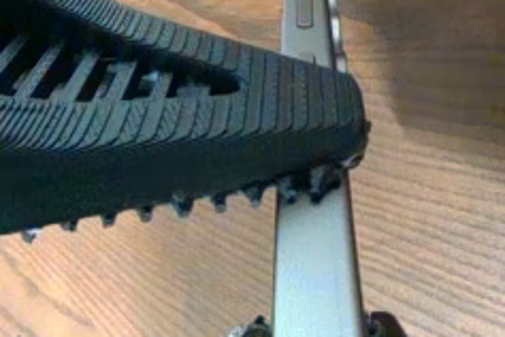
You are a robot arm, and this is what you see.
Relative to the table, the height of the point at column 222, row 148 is 112 mm.
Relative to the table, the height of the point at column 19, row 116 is 132 mm.
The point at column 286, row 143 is 105 mm above the table.
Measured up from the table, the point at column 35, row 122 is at 131 mm.
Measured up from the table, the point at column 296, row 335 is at 108 mm.
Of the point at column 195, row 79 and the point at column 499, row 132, the point at column 195, row 79 is higher.
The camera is 151 mm above the table.
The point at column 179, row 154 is 117 mm above the table.
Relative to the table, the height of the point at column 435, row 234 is 0 mm.
